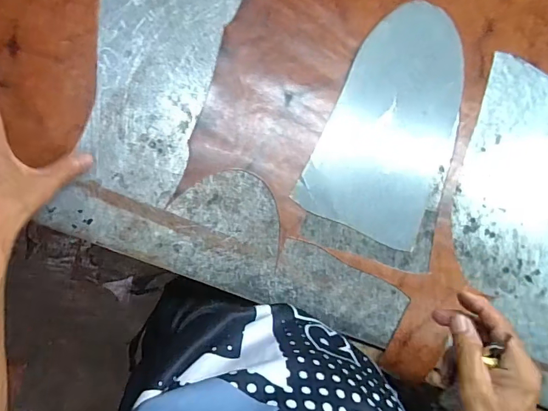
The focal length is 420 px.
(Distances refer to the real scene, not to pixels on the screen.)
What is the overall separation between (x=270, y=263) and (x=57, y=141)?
27.2 cm

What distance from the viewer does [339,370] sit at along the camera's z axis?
372 millimetres

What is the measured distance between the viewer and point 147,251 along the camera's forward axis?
475 millimetres

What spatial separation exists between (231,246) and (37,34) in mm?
314

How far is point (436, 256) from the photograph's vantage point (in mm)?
542

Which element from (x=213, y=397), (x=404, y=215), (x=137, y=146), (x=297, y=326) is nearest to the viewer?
(x=213, y=397)

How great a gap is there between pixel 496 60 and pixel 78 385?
1.378 metres

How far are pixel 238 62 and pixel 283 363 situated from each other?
0.336 metres

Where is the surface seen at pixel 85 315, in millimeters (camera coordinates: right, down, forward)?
(-592, 346, 1317)

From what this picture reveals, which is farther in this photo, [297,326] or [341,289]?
[341,289]

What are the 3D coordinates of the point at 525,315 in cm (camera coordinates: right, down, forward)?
(32.5, 14.2, 56.2)

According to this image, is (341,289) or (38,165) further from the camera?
(341,289)

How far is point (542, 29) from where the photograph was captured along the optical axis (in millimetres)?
579

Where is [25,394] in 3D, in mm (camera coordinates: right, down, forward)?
(-757, 575, 1268)

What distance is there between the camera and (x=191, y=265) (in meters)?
0.485

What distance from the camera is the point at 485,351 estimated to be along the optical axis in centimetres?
38.1

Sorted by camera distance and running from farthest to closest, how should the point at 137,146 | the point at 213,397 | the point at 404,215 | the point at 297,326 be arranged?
1. the point at 404,215
2. the point at 137,146
3. the point at 297,326
4. the point at 213,397

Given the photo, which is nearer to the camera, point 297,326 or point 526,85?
point 297,326

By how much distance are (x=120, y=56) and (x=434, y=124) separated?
1.278 ft

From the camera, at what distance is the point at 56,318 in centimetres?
130.0

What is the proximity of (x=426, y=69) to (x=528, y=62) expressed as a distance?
149 millimetres

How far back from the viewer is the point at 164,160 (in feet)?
1.586

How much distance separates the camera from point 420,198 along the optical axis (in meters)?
0.545
